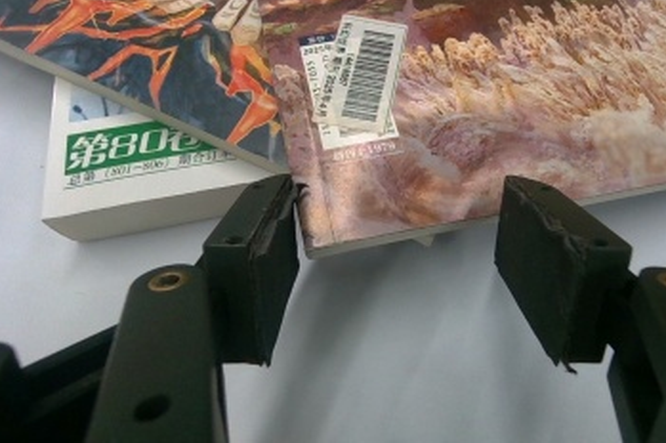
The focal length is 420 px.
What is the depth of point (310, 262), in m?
0.126
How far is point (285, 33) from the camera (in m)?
0.119
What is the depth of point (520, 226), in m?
0.090
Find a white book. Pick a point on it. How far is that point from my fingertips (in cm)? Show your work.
Where the fingertips would meet: at (408, 220), depth ~ 11.2 cm
White book: at (138, 178), depth ~ 11.6 cm
Ahead = object depth - fingertip depth = 11.6 - 11.2 = 0.4 cm
Right of the fingertips ~ -7.6 cm
Down from the fingertips ~ -1.2 cm
Straight-line distance = sqrt(ahead**2 + right**2 + down**2) = sqrt(0.4**2 + (-7.6)**2 + (-1.2)**2) = 7.7 cm
